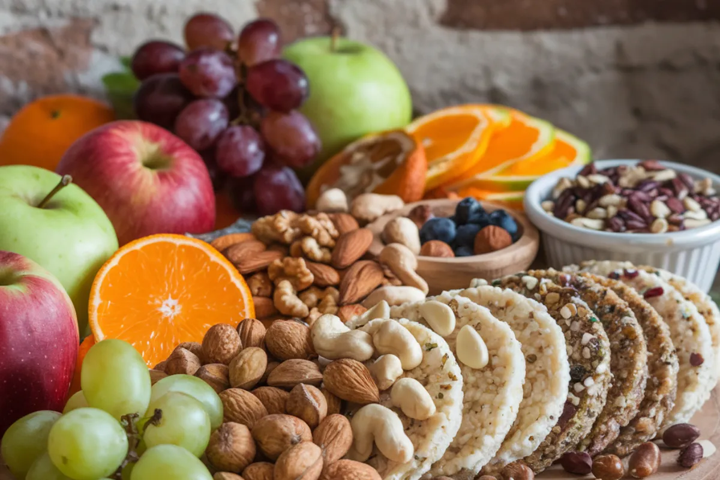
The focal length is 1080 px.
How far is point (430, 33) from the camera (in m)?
0.769
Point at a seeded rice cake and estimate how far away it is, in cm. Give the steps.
Position in the image: (580, 362)
Endpoints: (561, 287), (577, 443)
Apparent size = sqrt((577 - 561)^2 + (443 - 287)^2) = 157 px
True size: about 6.6 cm
Depth = focal length * true size / apparent size = 1080 * 6.6 / 157 = 45.4 cm
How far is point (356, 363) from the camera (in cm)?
42.4
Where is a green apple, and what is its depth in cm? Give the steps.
Position in the image: (348, 91)
Endpoints: (306, 38), (380, 130)
Apparent size = sqrt((380 - 306)^2 + (130 - 38)^2) = 118 px
True size: about 7.4 cm
Depth = focal length * true size / apparent size = 1080 * 7.4 / 118 = 67.7 cm
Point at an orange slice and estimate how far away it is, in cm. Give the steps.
Position in the image: (165, 294)
Endpoints: (89, 307), (245, 282)
Apparent size = sqrt((245 - 89)^2 + (307 - 282)^2) = 158 px
True size: about 7.4 cm
Depth = focal length * true size / apparent size = 1080 * 7.4 / 158 = 50.6 cm
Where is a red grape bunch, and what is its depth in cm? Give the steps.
Position in the image: (231, 108)
Endpoints: (159, 40), (303, 206)
Apparent size = sqrt((303 - 159)^2 + (206 - 40)^2) = 220 px
True size: about 12.7 cm
Depth = focal length * true size / apparent size = 1080 * 12.7 / 220 = 62.3 cm
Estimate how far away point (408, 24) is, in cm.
76.8
